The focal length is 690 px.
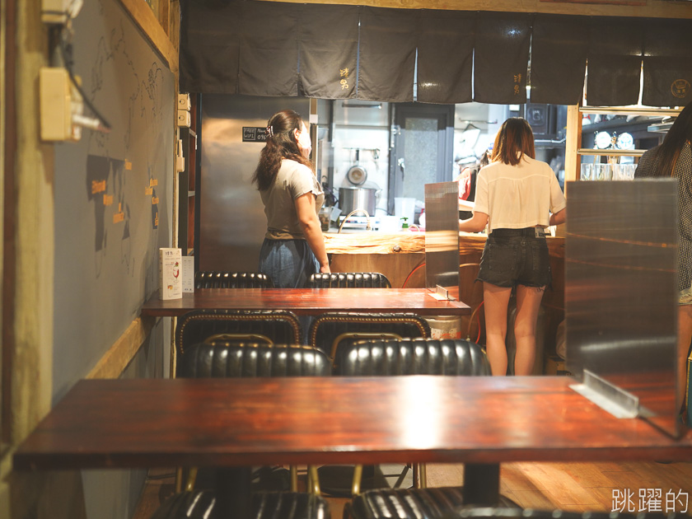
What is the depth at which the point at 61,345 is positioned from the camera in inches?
70.7

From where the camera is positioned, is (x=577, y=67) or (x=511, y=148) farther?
(x=577, y=67)

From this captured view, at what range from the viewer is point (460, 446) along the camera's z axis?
4.76 ft

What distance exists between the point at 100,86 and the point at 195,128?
11.6 feet

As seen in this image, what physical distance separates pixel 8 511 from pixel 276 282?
2.81m

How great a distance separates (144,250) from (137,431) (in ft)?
6.50

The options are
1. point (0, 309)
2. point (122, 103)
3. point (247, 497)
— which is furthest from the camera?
point (122, 103)

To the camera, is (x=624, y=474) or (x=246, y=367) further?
(x=624, y=474)

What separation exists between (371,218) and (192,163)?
81.2 inches

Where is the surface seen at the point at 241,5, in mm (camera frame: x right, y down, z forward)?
(-775, -1892, 5145)

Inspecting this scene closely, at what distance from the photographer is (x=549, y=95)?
5.31m

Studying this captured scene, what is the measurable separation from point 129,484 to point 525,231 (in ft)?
8.77

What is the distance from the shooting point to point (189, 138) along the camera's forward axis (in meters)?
5.36

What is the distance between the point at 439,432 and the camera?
5.04ft

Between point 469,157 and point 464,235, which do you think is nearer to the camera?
point 464,235

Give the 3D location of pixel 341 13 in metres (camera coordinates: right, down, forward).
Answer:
(-0.03, -1.86, 5.21)

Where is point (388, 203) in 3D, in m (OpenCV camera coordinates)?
(0.53, -0.70, 8.56)

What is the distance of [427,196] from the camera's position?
3.73m

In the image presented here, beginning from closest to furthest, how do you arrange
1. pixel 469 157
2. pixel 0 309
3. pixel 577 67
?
pixel 0 309 → pixel 577 67 → pixel 469 157

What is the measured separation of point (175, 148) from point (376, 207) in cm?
397

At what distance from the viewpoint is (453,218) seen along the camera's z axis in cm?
325

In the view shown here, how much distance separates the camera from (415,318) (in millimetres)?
2910

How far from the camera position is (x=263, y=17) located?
16.9 feet
